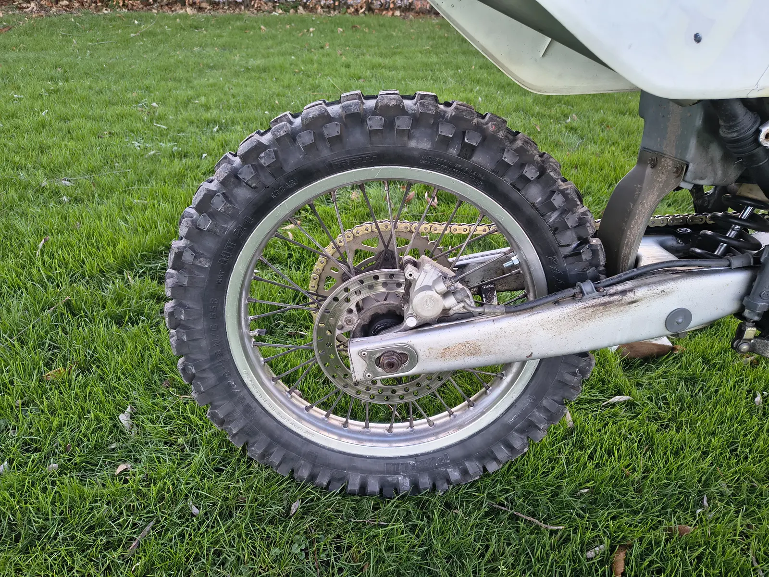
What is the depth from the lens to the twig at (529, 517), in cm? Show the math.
Edge pixels: (487, 503), (563, 528)
True size across the line of sight ≈ 13.6 cm
Apparent size = √((563 - 487)² + (528 - 503)²) = 80 px
Focal length ≈ 530 px
Depth = focal length · true size / apparent size = 530 · 13.6 / 80 = 90.1 cm
